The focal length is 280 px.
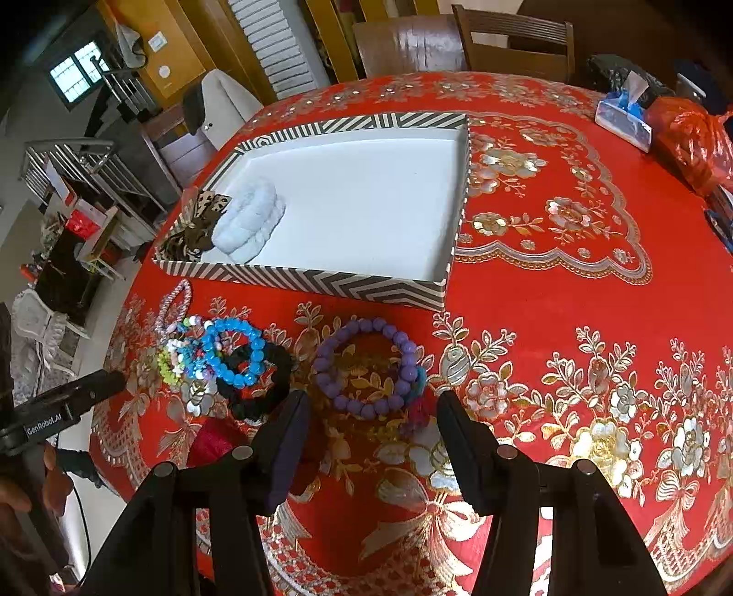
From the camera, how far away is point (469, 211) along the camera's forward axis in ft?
0.71

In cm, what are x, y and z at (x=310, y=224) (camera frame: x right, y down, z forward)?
(-5.5, -9.4, 24.9)

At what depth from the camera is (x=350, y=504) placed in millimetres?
148

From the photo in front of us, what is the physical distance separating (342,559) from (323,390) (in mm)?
115

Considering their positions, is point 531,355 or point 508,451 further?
point 531,355

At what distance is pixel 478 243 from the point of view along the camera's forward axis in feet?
0.66

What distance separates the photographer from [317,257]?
23.0 cm

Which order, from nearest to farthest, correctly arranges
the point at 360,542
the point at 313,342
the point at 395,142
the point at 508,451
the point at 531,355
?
1. the point at 508,451
2. the point at 360,542
3. the point at 531,355
4. the point at 313,342
5. the point at 395,142

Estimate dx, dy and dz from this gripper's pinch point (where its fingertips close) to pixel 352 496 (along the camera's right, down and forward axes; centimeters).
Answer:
(-1.2, 6.8, 2.1)

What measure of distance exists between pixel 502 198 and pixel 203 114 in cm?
97.5

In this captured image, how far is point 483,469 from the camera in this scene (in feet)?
0.23

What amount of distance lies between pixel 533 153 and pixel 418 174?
144mm

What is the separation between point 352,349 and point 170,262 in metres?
0.22

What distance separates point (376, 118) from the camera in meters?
0.26

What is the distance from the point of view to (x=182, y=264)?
23.4cm

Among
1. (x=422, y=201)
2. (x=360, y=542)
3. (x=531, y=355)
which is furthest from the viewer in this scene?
(x=422, y=201)

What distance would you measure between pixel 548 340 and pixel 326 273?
0.15 m

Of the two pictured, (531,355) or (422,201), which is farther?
(422,201)

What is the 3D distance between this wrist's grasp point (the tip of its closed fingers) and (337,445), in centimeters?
5.7

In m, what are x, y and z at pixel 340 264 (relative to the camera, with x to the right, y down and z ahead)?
(-0.023, -0.048, 0.220)

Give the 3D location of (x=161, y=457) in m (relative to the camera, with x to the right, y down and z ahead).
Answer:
(-0.195, 0.124, 0.190)

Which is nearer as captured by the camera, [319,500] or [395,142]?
[319,500]

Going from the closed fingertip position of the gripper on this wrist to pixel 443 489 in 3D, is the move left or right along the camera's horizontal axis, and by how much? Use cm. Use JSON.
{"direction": "right", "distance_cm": 4.2}

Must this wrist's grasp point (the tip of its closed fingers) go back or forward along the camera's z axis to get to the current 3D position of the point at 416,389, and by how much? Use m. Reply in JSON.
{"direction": "forward", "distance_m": 0.032}

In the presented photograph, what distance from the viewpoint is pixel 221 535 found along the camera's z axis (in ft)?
0.15

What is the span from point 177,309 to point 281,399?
0.19m

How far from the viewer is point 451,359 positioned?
172 millimetres
